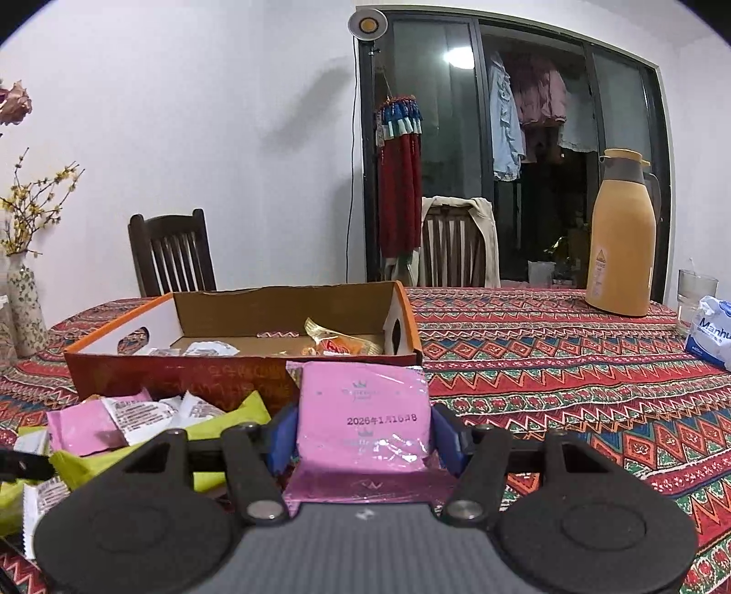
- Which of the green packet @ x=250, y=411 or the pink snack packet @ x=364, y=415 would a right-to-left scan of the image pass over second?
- The green packet.
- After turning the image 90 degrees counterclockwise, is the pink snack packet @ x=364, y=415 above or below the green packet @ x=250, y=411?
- Above.
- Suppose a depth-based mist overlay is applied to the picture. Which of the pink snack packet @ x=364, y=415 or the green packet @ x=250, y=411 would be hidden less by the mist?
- The pink snack packet.
